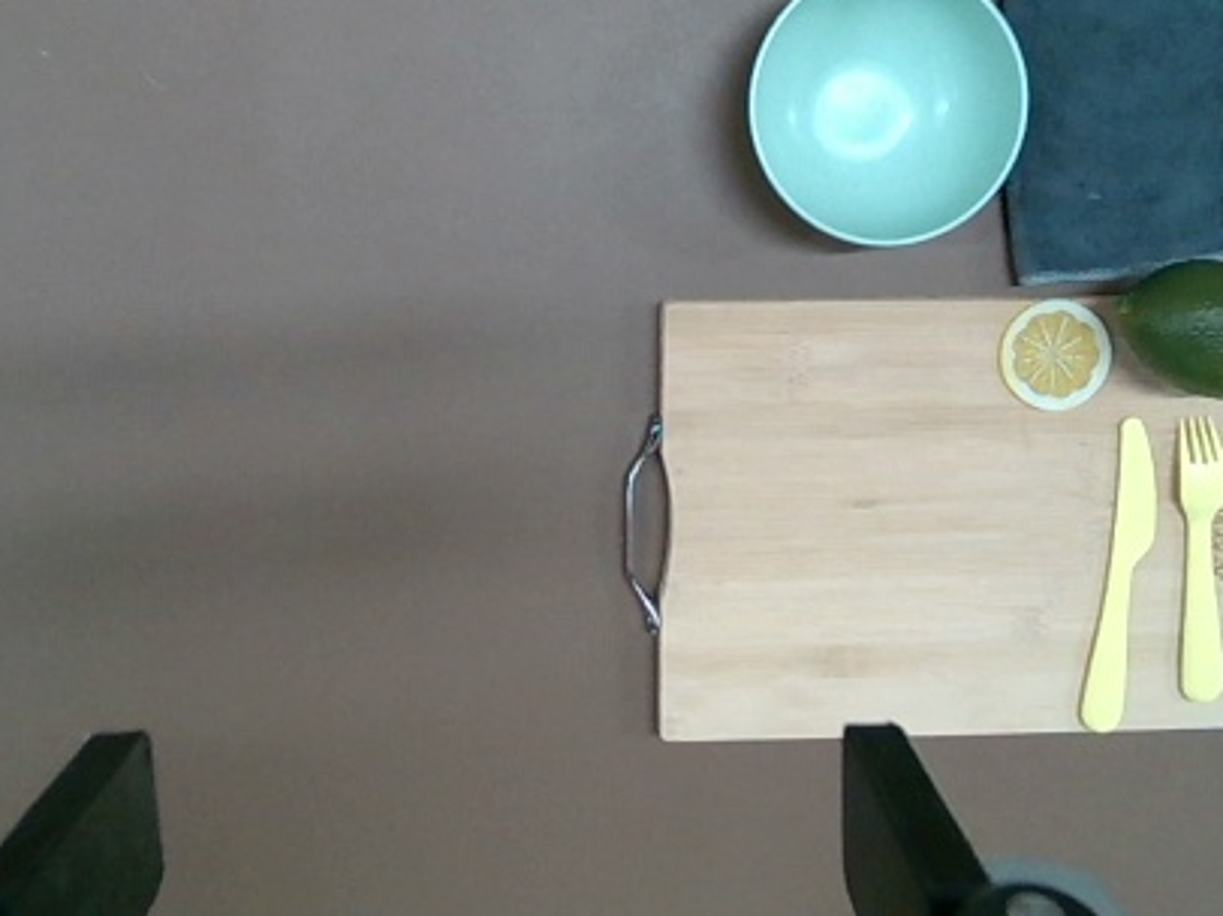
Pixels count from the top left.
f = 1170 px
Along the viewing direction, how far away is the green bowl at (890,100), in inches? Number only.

23.1

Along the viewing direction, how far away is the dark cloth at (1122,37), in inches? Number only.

23.4

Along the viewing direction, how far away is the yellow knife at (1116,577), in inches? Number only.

24.5

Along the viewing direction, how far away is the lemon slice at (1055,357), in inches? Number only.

23.9

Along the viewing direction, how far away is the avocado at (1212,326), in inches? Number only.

21.7

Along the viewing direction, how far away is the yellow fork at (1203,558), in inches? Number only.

24.5

